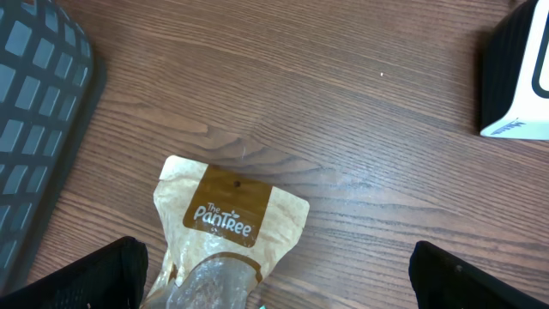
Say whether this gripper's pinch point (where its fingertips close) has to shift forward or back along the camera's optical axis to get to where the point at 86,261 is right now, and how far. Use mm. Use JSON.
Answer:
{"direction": "back", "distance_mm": 22}

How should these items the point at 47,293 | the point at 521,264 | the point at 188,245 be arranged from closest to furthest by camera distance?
1. the point at 47,293
2. the point at 188,245
3. the point at 521,264

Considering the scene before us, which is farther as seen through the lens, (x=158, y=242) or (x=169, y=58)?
(x=169, y=58)

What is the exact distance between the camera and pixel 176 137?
1.018 ft

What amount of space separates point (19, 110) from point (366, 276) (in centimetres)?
34.0

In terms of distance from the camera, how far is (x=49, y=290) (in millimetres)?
60

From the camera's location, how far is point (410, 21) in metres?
0.314

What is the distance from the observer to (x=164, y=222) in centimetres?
26.0

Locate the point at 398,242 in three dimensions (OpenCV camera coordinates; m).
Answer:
(0.126, 0.090, 0.285)

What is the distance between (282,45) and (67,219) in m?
0.308

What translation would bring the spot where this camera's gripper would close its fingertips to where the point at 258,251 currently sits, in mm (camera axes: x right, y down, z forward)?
(-14, 52, 155)

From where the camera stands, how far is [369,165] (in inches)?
11.67

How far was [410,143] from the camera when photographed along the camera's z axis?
0.975 ft

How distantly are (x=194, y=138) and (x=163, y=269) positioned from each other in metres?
0.140

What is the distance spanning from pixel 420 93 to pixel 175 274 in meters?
0.307

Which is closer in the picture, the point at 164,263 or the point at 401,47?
the point at 164,263

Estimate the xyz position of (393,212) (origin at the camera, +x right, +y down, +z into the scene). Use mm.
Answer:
(122, 59, 289)

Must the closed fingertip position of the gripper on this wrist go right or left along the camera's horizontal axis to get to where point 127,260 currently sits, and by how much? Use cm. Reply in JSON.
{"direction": "left", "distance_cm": 4.6}

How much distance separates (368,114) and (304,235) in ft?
0.481

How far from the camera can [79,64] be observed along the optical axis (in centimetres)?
26.2

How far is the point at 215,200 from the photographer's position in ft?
0.852

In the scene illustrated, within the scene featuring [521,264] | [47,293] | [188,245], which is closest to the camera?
[47,293]

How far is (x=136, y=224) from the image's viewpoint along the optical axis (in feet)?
0.985

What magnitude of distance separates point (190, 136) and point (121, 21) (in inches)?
6.64

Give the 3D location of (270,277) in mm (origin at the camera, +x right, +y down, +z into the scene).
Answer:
(-5, 126, 287)

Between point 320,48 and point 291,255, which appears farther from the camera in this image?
point 320,48

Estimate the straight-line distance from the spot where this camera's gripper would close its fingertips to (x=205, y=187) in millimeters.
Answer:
184
